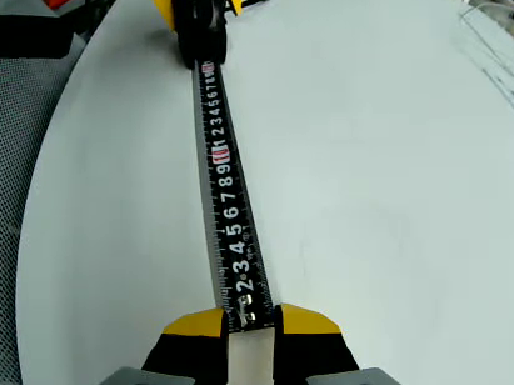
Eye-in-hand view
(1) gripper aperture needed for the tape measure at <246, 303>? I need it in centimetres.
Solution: 2.7 cm
